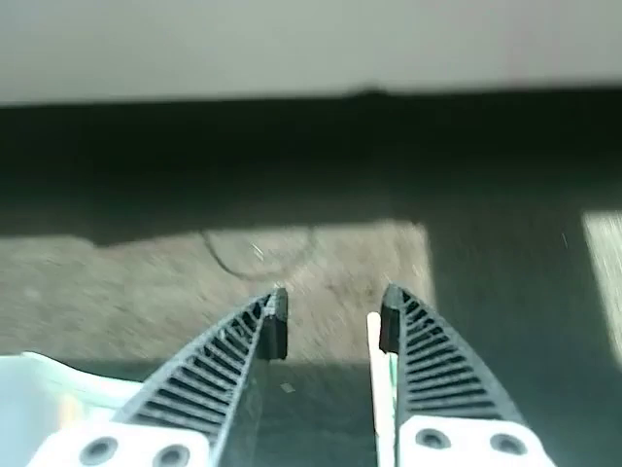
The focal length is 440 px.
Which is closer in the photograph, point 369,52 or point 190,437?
point 190,437

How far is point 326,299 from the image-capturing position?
14.09 inches

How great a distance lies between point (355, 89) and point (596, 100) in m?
0.244

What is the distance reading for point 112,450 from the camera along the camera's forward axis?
0.239 ft

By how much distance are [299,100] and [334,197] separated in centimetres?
12.3

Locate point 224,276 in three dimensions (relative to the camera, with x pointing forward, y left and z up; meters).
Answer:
(0.370, 0.069, -0.042)

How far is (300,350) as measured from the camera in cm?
33.8

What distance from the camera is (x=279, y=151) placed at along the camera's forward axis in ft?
1.407

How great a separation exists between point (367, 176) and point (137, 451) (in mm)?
363

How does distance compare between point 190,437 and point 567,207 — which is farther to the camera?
point 567,207

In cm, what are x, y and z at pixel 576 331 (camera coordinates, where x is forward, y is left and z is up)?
(33.7, -20.6, -8.0)

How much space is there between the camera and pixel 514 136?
0.428 metres

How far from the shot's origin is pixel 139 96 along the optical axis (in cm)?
44.0

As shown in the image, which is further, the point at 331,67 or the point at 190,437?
the point at 331,67

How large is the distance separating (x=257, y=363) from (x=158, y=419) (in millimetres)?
32

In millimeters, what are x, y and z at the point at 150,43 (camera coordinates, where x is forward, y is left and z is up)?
(387, 136, 159)

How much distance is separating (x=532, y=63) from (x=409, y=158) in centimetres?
12.9

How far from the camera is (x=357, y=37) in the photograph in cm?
37.2

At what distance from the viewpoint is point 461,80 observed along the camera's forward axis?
1.334ft

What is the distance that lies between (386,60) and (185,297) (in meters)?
0.267

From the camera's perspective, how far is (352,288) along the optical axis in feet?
1.185
